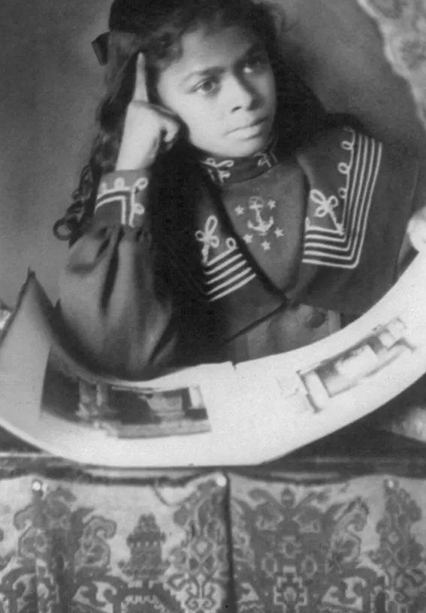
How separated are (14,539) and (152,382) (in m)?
0.59

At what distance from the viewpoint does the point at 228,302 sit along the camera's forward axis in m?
2.46

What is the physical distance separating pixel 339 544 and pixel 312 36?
1459 mm

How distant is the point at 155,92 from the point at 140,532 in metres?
1.27

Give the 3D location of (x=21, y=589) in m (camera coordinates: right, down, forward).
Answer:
(-0.55, 0.81, 2.43)

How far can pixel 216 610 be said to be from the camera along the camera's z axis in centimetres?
237

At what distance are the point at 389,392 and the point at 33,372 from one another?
1.02 metres

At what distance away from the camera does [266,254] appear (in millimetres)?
2471

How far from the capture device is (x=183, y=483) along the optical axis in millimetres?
2395

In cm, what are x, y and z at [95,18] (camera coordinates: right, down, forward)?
(-35, -87, 249)

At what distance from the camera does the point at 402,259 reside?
2431mm

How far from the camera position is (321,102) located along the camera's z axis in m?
2.47

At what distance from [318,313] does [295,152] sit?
484 mm

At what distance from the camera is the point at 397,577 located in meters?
2.33

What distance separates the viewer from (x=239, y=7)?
244cm

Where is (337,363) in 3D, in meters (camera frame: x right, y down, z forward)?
(0.36, 0.16, 2.40)

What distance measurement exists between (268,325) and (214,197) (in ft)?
1.35

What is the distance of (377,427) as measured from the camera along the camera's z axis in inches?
94.4
